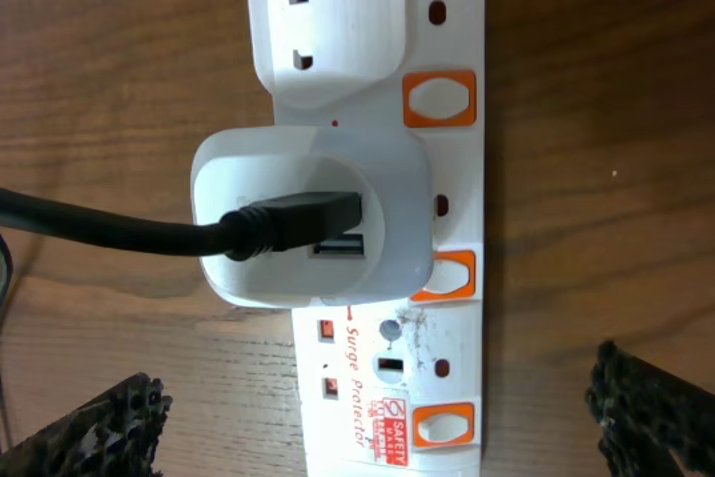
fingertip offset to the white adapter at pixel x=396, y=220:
0.9 cm right; 3.3 cm up; 2.2 cm forward
